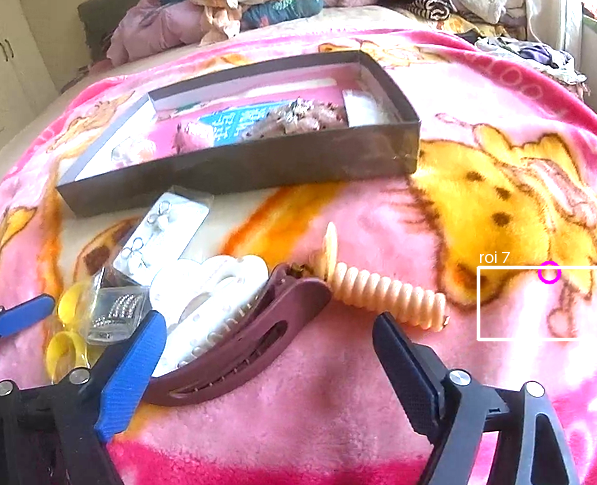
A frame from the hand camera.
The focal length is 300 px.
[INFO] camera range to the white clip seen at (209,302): 5.0 inches
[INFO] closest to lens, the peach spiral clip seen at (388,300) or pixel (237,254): the peach spiral clip seen at (388,300)
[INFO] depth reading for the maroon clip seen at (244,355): 4.8 inches
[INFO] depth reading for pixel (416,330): 4.9 inches
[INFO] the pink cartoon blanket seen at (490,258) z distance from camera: 5.4 inches
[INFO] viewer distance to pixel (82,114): 20.3 inches
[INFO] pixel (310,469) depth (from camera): 3.7 inches
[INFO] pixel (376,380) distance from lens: 4.5 inches
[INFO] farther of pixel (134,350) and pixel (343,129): pixel (343,129)
